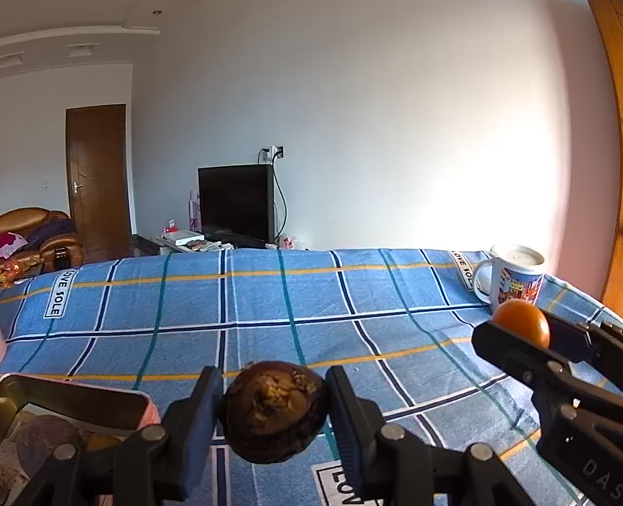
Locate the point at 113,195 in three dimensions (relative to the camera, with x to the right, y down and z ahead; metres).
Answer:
(-2.729, -0.908, 3.609)

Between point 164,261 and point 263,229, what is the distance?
1308 millimetres

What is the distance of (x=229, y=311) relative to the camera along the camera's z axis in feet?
1.125

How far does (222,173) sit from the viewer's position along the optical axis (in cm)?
184.2

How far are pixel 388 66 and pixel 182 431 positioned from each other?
1491 mm

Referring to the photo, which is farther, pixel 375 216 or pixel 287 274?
pixel 375 216

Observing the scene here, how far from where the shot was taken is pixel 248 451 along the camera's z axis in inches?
3.40

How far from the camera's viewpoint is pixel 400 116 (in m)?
1.218

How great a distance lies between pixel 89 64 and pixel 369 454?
4885 mm

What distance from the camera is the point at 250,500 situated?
0.435 ft

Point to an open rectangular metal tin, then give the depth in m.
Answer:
[121, 408], 0.158 m

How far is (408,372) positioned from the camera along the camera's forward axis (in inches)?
10.63

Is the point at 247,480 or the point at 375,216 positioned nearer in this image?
the point at 247,480

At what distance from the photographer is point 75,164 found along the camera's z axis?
307.7 cm

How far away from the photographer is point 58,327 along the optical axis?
10.84 inches

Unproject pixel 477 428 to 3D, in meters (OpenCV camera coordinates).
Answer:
(0.140, 0.133, 0.191)

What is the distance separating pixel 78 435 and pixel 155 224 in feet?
12.050

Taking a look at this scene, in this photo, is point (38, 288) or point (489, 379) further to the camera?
point (38, 288)

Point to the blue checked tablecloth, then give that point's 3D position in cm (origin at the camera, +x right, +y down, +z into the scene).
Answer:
[281, 305], at (-3.5, 6.3, 36.3)
